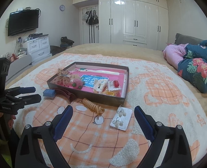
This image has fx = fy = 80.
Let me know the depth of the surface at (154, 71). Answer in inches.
17

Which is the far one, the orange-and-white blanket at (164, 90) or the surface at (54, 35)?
surface at (54, 35)

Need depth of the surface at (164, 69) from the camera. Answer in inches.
19

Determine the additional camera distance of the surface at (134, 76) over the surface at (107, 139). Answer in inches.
9

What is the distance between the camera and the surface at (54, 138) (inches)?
2

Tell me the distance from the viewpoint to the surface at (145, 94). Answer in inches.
10

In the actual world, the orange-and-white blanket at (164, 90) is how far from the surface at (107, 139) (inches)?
12

